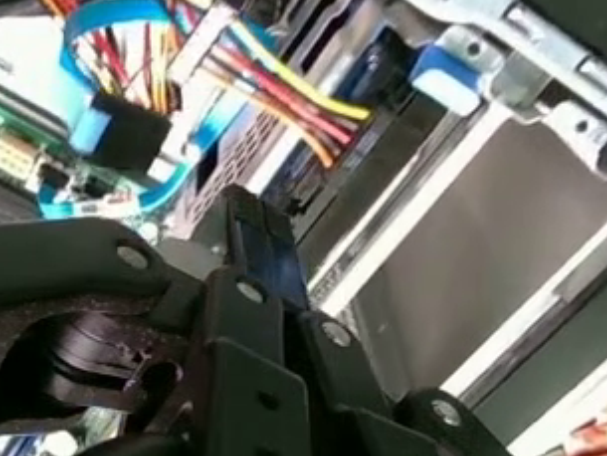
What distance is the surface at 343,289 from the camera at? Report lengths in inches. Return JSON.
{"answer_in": 9.1}

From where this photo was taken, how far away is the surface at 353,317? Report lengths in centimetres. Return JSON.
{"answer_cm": 33.8}

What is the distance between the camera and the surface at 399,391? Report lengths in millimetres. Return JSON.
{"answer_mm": 296}

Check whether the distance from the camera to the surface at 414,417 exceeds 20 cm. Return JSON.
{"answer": false}

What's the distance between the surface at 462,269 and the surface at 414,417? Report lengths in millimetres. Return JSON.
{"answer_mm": 185}

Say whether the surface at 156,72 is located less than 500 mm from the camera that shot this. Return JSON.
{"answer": true}

